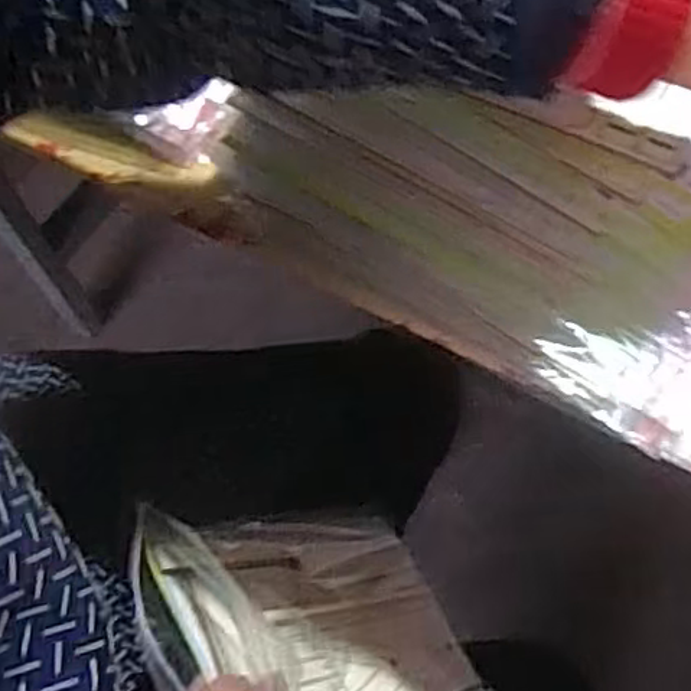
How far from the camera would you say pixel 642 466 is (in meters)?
1.045

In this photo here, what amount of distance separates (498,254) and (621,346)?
0.205 ft

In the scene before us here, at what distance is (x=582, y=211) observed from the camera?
0.331m

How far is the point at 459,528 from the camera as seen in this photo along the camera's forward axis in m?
1.072

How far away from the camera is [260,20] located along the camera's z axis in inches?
10.51

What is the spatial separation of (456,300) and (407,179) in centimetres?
5.7

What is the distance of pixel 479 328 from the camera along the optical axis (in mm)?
372

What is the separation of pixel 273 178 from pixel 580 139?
0.144 m

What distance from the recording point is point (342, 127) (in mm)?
371

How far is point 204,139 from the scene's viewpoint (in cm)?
43.1

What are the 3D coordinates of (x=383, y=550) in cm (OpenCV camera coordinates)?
(2.8, 13.2, 59.8)

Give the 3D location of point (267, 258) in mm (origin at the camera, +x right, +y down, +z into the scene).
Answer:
(-36, -43, 420)

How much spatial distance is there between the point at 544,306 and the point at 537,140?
2.69 inches

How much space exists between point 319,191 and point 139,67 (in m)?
0.120

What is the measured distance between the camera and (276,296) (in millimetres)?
1226

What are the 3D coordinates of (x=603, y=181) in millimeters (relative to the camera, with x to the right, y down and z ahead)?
(103, -66, 329)

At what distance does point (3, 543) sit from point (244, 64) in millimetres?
160

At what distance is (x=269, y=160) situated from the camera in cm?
39.7
